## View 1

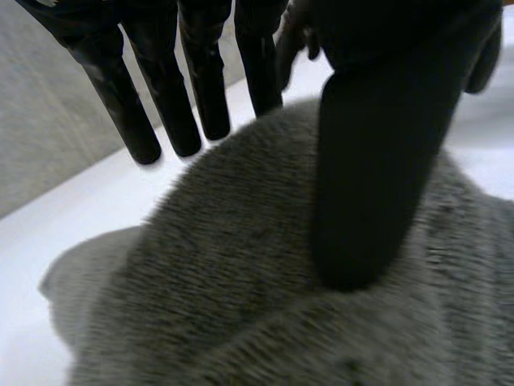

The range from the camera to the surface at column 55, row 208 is forty-eight centimetres.
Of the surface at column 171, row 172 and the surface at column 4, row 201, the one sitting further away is the surface at column 4, row 201.
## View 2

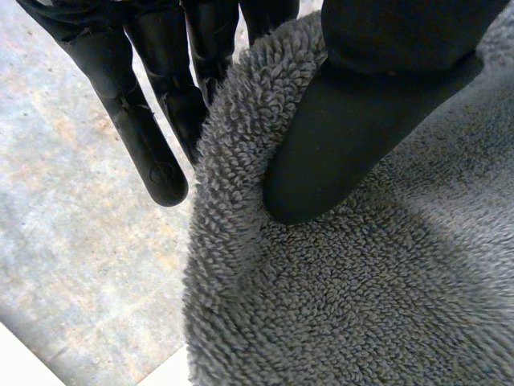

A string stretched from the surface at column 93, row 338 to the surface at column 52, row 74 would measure forty-six centimetres.
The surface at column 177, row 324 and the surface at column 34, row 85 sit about forty-eight centimetres from each other.
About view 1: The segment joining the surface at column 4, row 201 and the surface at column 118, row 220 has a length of thirty centimetres.
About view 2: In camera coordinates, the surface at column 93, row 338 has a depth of fifty-six centimetres.
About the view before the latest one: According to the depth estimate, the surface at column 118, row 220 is thirty-eight centimetres from the camera.
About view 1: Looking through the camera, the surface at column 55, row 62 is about fifty-five centimetres away.
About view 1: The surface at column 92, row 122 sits sixty centimetres from the camera.
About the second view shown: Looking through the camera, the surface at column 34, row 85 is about fifty-one centimetres away.
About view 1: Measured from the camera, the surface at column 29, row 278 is thirty-four centimetres away.
